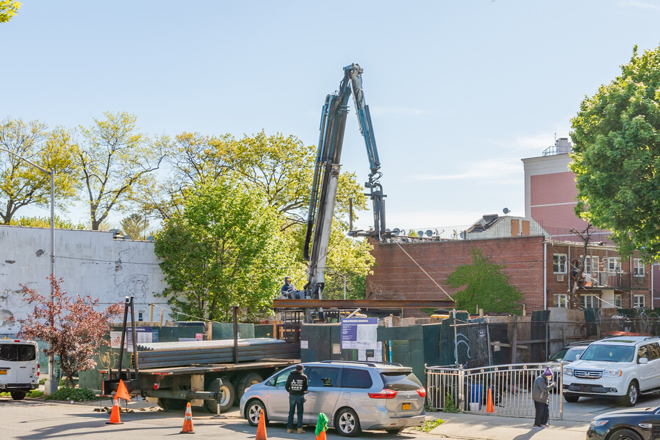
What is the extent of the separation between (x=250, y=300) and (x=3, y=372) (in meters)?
19.5

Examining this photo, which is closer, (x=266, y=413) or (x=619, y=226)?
(x=266, y=413)

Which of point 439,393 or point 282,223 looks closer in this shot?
point 439,393

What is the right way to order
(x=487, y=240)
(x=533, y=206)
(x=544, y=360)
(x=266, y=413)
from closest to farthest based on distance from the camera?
(x=266, y=413)
(x=544, y=360)
(x=487, y=240)
(x=533, y=206)

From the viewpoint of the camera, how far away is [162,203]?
58903mm

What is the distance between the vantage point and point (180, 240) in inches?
1734

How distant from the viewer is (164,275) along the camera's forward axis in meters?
45.4

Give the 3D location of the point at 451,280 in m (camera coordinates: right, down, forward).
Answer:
(8.18, 4.11, 51.56)

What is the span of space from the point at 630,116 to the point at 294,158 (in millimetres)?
26248

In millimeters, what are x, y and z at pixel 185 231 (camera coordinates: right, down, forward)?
(-8277, 682, 43657)

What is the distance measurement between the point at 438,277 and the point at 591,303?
10438 mm

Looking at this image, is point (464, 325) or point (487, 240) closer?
point (464, 325)

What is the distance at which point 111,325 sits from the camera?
27.9 m

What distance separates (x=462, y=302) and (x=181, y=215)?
764 inches

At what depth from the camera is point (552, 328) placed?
29393 millimetres

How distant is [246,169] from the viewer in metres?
53.1

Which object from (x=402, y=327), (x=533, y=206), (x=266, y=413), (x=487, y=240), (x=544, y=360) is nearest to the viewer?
(x=266, y=413)

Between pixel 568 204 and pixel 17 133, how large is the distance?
4521 cm

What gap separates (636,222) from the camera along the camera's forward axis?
31516 millimetres

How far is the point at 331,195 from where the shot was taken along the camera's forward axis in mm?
29370

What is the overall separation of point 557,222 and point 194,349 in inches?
2006

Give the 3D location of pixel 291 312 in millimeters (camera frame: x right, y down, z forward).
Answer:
(-1624, 3890, 31877)

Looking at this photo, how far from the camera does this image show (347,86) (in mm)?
28439
